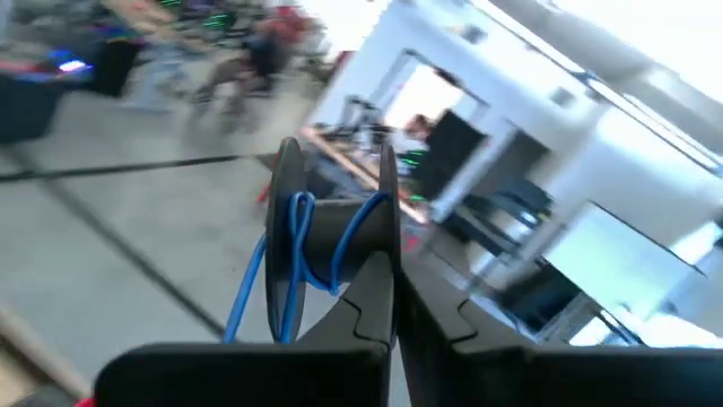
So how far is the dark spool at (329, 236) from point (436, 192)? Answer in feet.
10.8
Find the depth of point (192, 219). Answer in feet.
7.7
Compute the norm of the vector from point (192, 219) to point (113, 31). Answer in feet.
5.4
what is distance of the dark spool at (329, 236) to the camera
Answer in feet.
0.4
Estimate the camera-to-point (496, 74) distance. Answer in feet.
12.2
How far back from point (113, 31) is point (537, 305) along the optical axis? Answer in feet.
3.7
